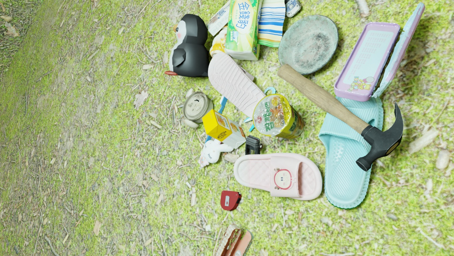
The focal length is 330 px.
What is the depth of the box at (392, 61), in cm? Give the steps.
Opposite edges: (421, 2), (374, 97)
True span ≈ 21.1 cm
Span in the image = √((421 − 374)² + (97 − 2)²) = 106 px
Distance = focal length × true span / span in the image = 330 × 21.1 / 106 = 65.7 cm
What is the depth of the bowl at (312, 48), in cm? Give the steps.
Opposite edges: (279, 44), (337, 44)
True span ≈ 14.5 cm
Span in the image = 337 − 279 = 58 px
Distance = focal length × true span / span in the image = 330 × 14.5 / 58 = 82.5 cm
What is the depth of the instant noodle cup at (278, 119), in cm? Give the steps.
Opposite edges: (252, 119), (303, 119)
True span ≈ 12.0 cm
Span in the image = 303 − 252 = 51 px
Distance = focal length × true span / span in the image = 330 × 12.0 / 51 = 77.6 cm
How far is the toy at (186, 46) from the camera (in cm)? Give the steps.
Opposite edges: (188, 13), (188, 77)
True span ≈ 19.2 cm
Span in the image = 77 − 13 = 64 px
Distance = focal length × true span / span in the image = 330 × 19.2 / 64 = 99.0 cm
